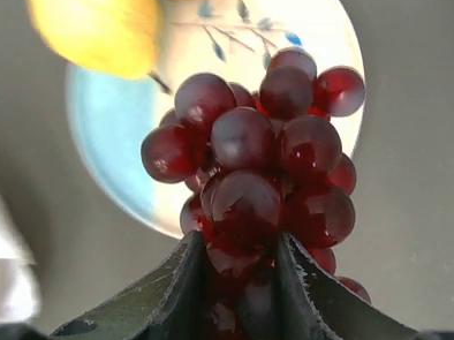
> Tapping the grapes at (252,165) on its right side as the camera sees it: will that move the grapes at (252,165) away from the pear?
no
> Looking through the back of a transparency of this image, is the pear on the left or right of the grapes at (252,165)?
right
> Suppose the planner mirrors the frame horizontally. Which side, right or left, holds the plate at (327,38)?
left
> If air were blown at the plate at (327,38) from the outside inward toward the photo's middle, which way would the plate at (327,38) be pushed, right or left?
left
